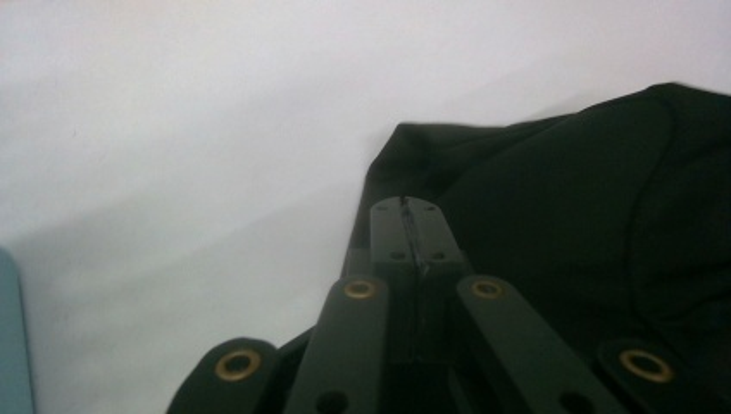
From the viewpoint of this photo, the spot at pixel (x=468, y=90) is 7.4 in away.
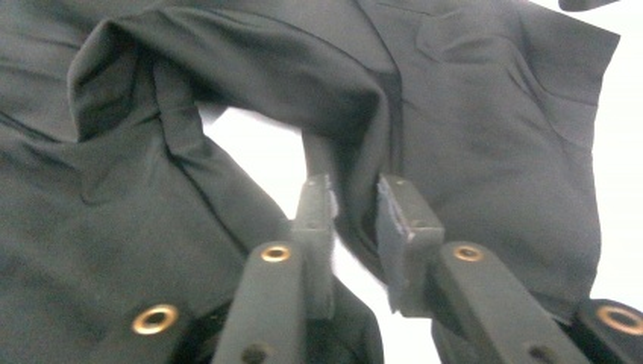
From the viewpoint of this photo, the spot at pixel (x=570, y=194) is 4.3 in away.
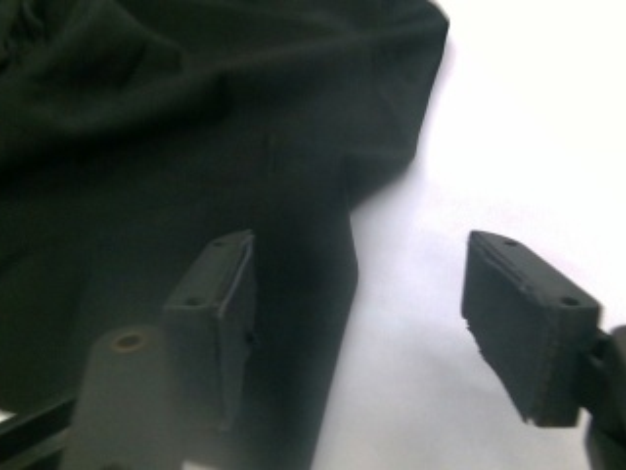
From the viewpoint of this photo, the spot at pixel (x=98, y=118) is 6.5 in away.
